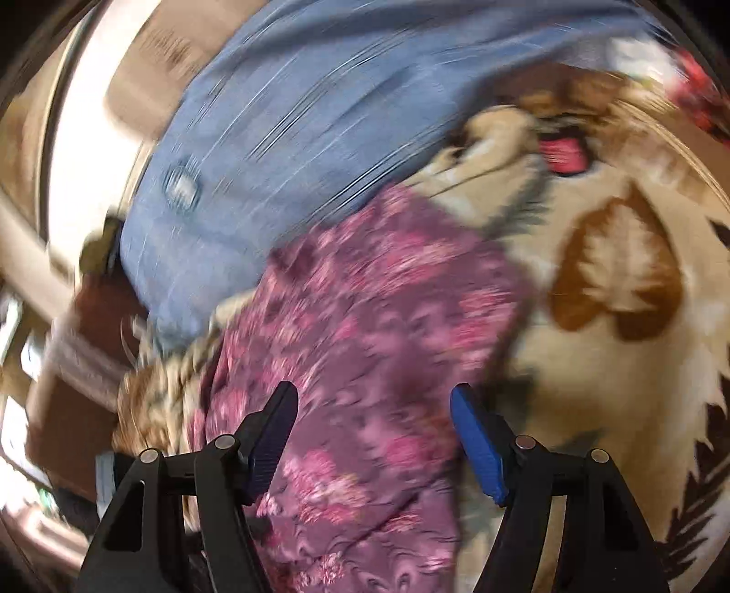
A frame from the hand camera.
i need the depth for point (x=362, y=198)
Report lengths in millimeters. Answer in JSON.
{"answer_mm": 367}

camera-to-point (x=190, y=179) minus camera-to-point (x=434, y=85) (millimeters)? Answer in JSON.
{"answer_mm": 174}

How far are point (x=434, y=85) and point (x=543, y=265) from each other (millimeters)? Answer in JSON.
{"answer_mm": 258}

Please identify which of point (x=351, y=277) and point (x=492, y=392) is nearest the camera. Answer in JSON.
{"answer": "point (x=492, y=392)"}

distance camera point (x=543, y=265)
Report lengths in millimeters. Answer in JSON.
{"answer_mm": 169}

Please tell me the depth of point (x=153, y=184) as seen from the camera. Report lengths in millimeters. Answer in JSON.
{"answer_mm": 450}

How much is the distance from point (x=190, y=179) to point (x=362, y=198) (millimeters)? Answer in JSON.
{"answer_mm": 359}

